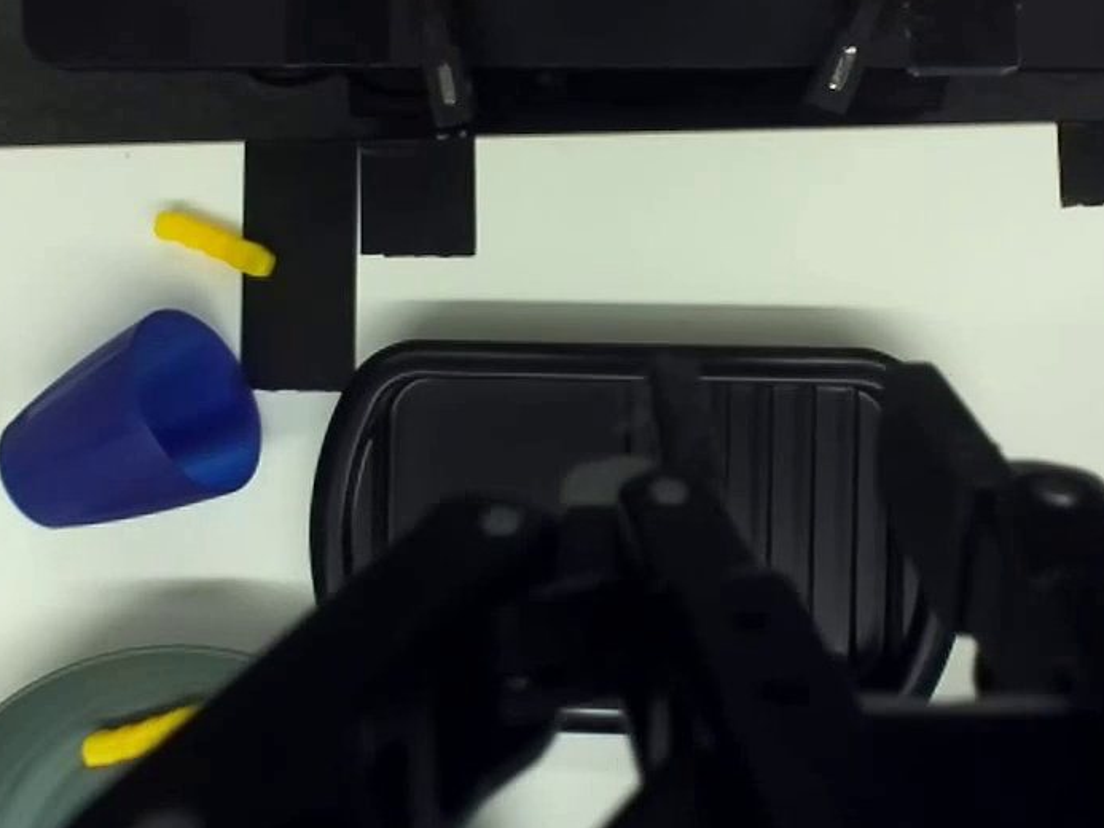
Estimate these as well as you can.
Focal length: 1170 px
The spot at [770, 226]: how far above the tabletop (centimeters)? approx. 0.0 cm
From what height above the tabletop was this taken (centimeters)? approx. 48.6 cm
